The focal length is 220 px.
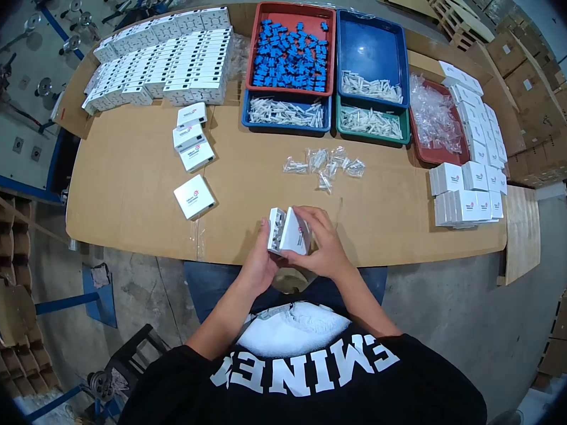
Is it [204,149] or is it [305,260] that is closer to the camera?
[305,260]

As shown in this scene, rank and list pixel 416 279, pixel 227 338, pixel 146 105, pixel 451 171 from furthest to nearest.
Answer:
pixel 416 279 > pixel 146 105 > pixel 451 171 > pixel 227 338

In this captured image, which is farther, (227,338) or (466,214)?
(466,214)

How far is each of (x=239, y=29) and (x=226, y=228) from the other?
0.677m

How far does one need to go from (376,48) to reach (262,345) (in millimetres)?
841

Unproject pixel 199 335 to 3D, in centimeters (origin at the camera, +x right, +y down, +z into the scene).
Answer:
(-16.0, 23.8, 34.7)

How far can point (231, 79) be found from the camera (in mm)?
581

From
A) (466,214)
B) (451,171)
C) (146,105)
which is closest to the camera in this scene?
(466,214)

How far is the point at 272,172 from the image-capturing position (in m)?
0.547

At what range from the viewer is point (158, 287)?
1162 mm

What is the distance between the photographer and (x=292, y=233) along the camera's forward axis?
41.7 centimetres

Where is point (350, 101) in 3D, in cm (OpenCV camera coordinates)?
(19.7, -32.6, 55.8)

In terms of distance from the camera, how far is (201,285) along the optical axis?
490 mm

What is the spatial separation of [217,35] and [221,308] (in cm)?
77.3

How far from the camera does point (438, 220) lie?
536mm

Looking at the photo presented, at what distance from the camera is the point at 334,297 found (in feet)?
1.684

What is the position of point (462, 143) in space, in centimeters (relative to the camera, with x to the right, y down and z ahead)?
(64.8, -24.1, 55.6)

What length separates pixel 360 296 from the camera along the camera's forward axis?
38.6cm

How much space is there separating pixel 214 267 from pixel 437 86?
1.002m

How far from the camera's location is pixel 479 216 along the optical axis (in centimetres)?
43.2

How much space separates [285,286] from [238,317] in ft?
1.810

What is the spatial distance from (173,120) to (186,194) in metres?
0.259

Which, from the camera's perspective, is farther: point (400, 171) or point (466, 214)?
point (400, 171)
